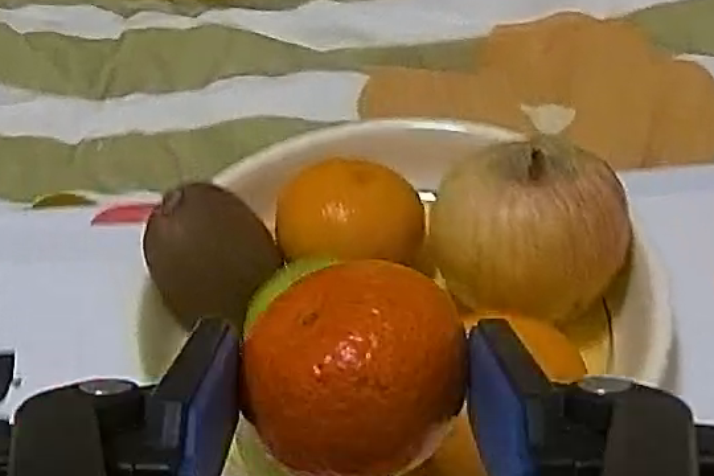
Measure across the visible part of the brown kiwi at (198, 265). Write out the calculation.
Actual span ≈ 5.0 cm
Edges: (168, 309), (244, 202)
Span in the image = √((244 - 168)² + (309 - 202)²) = 131 px
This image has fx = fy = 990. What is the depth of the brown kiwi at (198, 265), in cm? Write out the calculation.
Depth = focal length · actual span / span in the image = 990 · 5.0 / 131 = 37.8 cm
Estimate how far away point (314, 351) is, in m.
0.134
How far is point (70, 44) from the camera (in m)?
0.899
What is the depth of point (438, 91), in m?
0.784
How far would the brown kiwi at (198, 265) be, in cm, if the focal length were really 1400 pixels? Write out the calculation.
Depth = focal length · actual span / span in the image = 1400 · 5.0 / 131 = 53.4 cm
